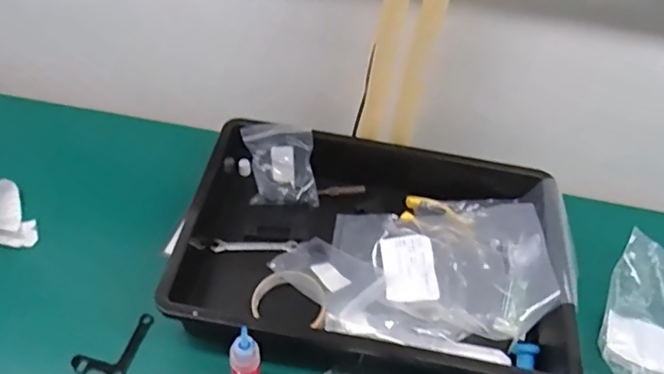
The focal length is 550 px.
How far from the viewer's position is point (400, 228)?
68.3 centimetres

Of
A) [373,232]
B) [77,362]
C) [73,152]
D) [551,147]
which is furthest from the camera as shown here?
[551,147]

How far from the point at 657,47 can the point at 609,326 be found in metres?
0.369

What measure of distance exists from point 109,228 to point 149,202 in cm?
6.6

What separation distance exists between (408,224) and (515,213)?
0.438 feet

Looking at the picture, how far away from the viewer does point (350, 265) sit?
2.164ft

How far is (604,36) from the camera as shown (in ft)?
2.434

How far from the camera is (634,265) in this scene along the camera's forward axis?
677mm

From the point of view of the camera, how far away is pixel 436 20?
60.5 cm

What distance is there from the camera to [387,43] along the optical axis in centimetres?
63.7

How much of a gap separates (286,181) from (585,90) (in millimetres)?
446

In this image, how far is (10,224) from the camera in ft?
2.229

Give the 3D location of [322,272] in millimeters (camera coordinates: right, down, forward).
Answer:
(-12, 102, 650)

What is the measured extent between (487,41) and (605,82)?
0.175 metres

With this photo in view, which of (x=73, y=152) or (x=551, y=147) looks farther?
(x=551, y=147)

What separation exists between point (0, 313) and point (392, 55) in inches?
23.02

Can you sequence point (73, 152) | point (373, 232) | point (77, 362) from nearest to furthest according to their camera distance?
point (77, 362) < point (373, 232) < point (73, 152)

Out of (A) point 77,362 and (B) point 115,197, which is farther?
(B) point 115,197

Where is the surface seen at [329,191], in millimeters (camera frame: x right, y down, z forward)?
(-3, 7, 742)

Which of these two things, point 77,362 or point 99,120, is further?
point 99,120

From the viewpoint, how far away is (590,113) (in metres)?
0.803

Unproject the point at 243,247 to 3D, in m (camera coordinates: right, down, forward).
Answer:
(-0.110, 0.077, 0.683)

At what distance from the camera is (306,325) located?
0.611 metres
